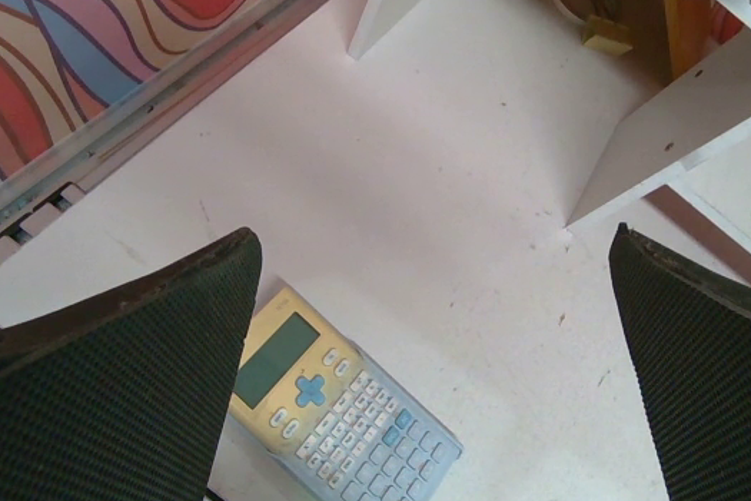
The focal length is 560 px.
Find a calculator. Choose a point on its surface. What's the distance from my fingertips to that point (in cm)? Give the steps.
Where the fingertips would meet: at (434, 240), depth ≈ 14.9 cm
Calculator: at (334, 417), depth ≈ 34.6 cm
Ahead = object depth − fingertip depth = 34.6 − 14.9 = 19.7 cm
Right of the fingertips ≈ -6.4 cm
Down from the fingertips ≈ 13.4 cm
Total distance = √(ahead² + right² + down²) = √(19.7² + (-6.4)² + 13.4²) = 24.7 cm
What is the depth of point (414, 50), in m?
0.52
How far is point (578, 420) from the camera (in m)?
0.43
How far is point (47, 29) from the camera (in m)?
0.33
